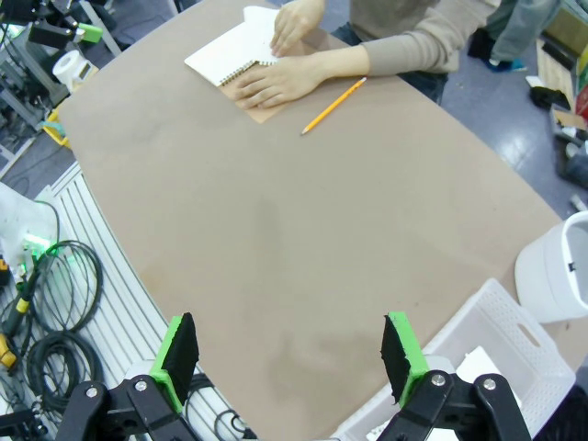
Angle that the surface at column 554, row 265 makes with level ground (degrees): 84
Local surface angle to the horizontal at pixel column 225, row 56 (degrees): 1
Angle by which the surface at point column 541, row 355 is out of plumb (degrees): 7
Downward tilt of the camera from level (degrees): 68
